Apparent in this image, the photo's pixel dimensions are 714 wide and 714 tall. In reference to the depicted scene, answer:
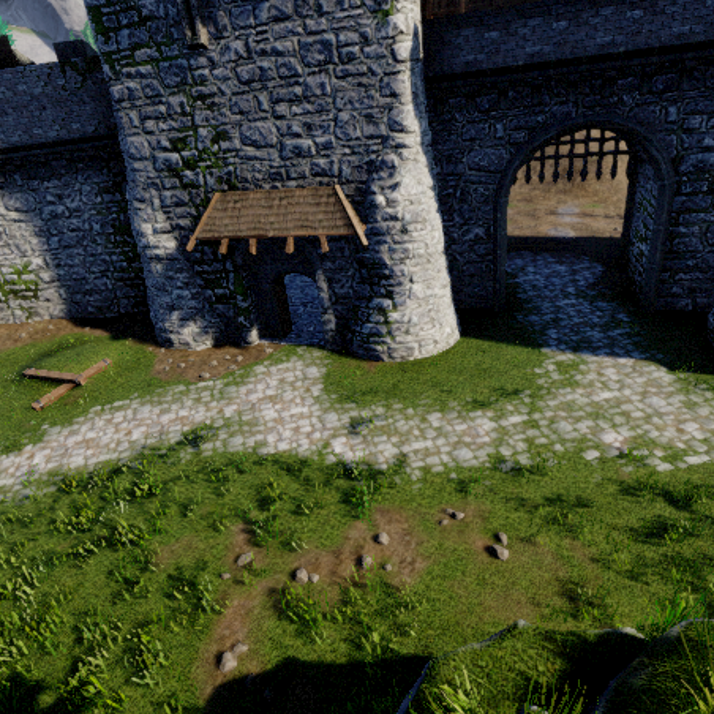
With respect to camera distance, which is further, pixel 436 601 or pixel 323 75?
pixel 323 75

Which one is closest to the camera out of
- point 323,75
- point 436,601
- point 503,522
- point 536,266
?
point 436,601

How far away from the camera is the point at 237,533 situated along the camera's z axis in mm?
11536

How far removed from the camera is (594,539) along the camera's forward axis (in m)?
10.7

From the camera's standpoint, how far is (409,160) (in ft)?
47.7

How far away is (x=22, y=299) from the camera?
848 inches

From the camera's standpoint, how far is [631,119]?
15474 millimetres

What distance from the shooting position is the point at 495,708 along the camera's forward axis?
18.2 feet

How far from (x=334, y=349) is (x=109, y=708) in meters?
11.8

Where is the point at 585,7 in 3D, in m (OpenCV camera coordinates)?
(6.41, -9.88, 13.85)

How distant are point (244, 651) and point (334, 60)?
14.2 m

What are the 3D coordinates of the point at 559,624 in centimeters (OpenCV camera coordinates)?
(344, 453, 929)

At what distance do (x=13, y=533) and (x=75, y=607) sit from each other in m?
3.27

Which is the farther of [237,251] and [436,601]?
[237,251]

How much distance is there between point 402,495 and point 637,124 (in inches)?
520

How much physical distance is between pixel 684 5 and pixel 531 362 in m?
10.6

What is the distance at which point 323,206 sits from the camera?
15.3 meters

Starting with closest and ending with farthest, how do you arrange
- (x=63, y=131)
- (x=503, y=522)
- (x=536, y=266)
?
(x=503, y=522) < (x=63, y=131) < (x=536, y=266)

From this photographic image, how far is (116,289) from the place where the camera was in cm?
2142

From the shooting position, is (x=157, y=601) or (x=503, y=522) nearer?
(x=157, y=601)

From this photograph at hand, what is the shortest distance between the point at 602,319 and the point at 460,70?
976 centimetres

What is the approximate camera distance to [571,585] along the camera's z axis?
9.88 meters

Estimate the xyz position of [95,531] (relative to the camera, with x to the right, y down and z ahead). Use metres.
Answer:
(-6.17, 4.06, 11.92)
